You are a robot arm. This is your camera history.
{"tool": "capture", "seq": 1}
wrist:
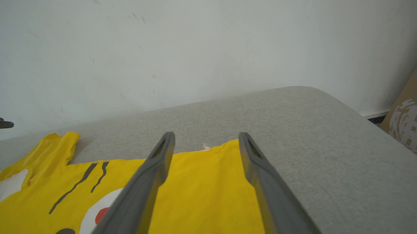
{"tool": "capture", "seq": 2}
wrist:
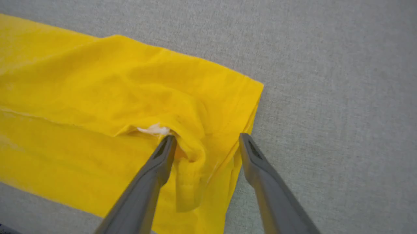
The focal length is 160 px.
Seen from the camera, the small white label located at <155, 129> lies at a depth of 12 centimetres.
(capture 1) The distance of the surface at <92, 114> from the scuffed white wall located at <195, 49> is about 43 centimetres.
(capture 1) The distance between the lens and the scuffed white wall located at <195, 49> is 46 centimetres.
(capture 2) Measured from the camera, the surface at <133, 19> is 16 centimetres away.
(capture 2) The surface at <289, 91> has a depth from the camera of 14 centimetres.
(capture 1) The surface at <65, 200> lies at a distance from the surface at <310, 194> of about 32 centimetres.
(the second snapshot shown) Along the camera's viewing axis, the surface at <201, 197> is 12 centimetres out.
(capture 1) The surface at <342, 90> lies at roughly 58 centimetres from the camera.
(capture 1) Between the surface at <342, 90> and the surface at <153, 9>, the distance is 68 centimetres.
